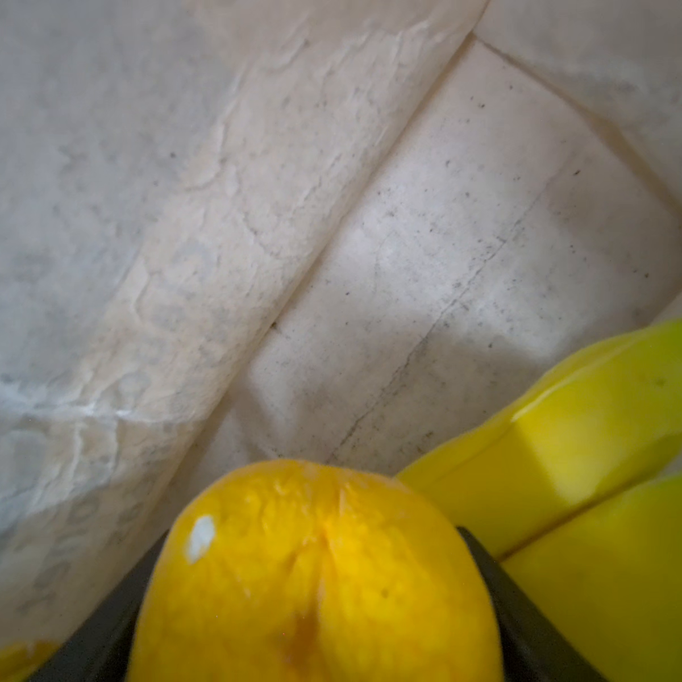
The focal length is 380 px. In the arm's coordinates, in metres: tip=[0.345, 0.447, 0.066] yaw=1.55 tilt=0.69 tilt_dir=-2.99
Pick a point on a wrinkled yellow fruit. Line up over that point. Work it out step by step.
Wrinkled yellow fruit: pixel (317, 576)
Where the gripper would land: (313, 549)
Gap right in the image ≈ 0.006 m
Gap up in the image ≈ 0.006 m (as if seen from straight overhead; perspective puts the point's pixel below the landing spot)
Image right, in the arm's axes = (cos(yaw), sin(yaw)) = (cos(1.55), sin(1.55)) = (0.021, 1.000)
Image up, in the arm's axes = (-sin(yaw), cos(yaw)) = (-1.000, 0.021)
Move = gap right × image right + gap up × image up = 0.006 × (0.021, 1.000) + 0.006 × (-1.000, 0.021) = (-0.006, 0.006) m
New position = tip + move = (0.345, 0.447) + (-0.006, 0.006) = (0.339, 0.453) m
Length of the move = √((-0.006)² + 0.006²) = 0.008 m
Lined up to begin with (within 0.02 m)? 0.008 < 0.02, so yes
